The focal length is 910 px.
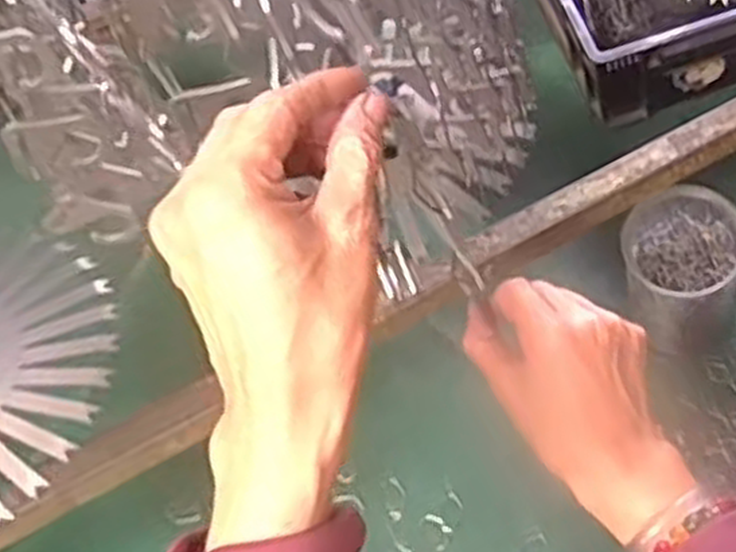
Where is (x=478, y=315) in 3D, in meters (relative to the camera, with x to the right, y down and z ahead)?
(0.058, 0.021, 0.472)

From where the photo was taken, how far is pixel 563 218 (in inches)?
28.42

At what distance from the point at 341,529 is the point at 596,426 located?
0.14m

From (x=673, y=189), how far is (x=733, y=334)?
0.530 ft

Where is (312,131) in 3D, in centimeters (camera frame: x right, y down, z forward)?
(-1.8, -5.5, 36.3)

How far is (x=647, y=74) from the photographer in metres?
0.89

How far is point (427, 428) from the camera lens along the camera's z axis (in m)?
0.82

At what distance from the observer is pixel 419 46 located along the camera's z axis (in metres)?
0.44

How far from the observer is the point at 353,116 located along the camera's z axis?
343 mm

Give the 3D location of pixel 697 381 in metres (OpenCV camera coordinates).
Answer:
(0.291, 0.097, 0.772)

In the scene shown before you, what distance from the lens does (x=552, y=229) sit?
728mm

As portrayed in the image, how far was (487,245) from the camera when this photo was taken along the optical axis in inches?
28.42

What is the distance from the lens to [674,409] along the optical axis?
76.0cm

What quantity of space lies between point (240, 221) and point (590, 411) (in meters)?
0.20

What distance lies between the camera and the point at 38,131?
50.6 cm

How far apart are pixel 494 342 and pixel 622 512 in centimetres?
10.5
